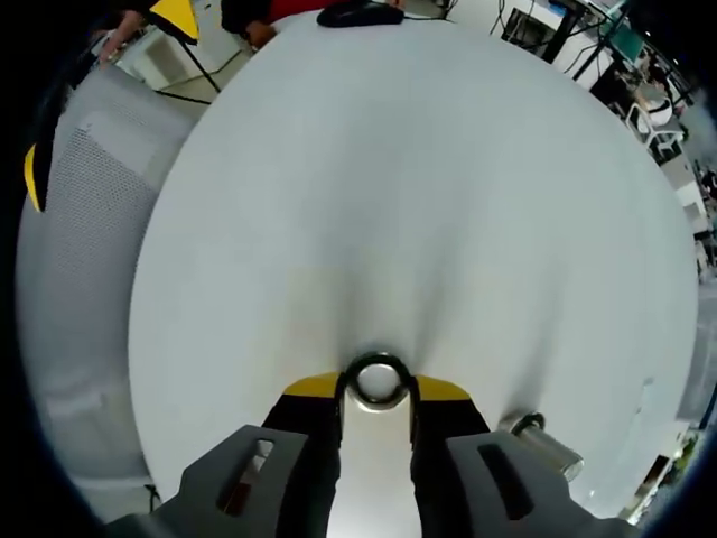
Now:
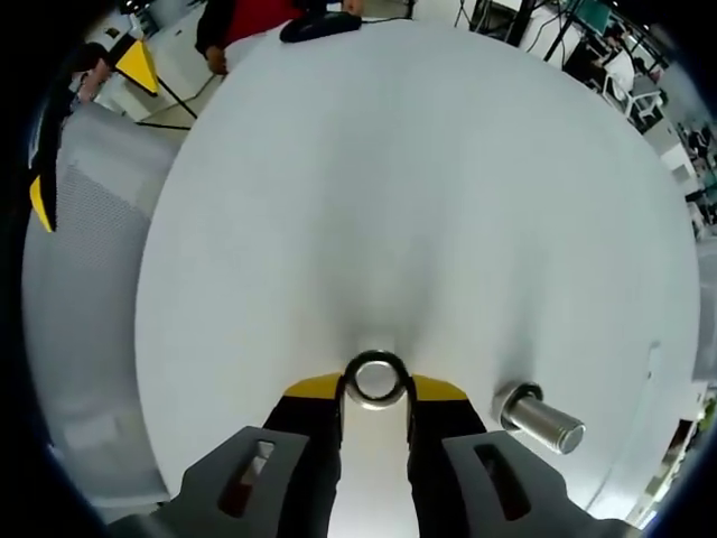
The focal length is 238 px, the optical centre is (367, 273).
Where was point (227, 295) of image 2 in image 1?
[235, 293]
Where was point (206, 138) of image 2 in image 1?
[226, 115]
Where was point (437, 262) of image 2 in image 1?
[466, 285]
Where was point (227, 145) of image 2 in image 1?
[249, 125]
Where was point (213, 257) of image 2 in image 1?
[222, 248]
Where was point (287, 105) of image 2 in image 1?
[319, 91]
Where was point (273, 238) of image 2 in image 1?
[293, 236]
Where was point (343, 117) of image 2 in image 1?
[380, 112]
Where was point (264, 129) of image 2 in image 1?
[292, 113]
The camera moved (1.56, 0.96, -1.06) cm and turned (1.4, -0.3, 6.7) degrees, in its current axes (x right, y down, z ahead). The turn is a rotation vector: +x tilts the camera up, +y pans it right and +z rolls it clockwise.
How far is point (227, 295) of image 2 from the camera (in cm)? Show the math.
Same point in image 1: (235, 293)
Lens distortion: too large to triangulate
Estimated depth ≈ 13.7 cm
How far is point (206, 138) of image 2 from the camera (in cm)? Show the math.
Same point in image 1: (226, 115)
Lens distortion: too large to triangulate
Estimated depth ≈ 16.2 cm
